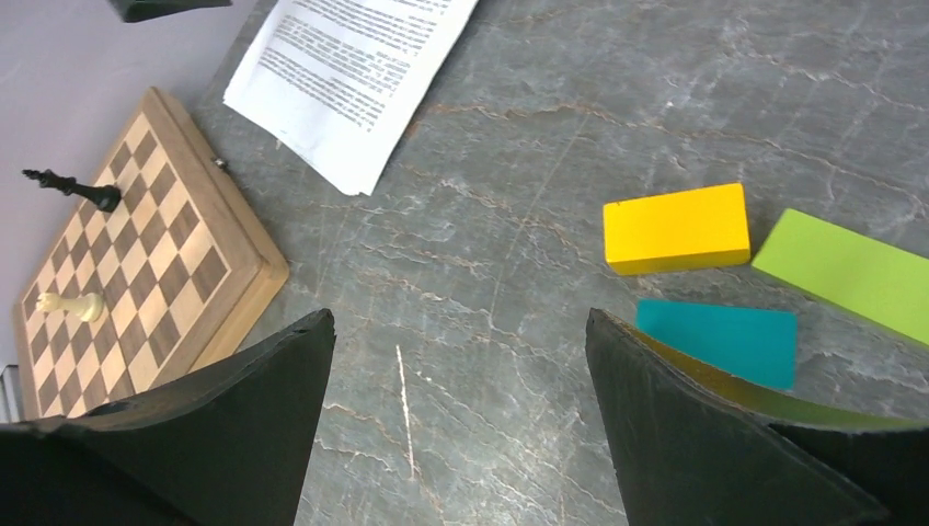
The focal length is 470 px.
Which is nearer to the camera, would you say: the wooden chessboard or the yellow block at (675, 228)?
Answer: the yellow block
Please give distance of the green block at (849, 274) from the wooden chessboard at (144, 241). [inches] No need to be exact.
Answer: 18 in
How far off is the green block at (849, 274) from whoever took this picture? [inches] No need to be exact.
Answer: 6 in
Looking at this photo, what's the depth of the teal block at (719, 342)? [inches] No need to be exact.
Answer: 6 in
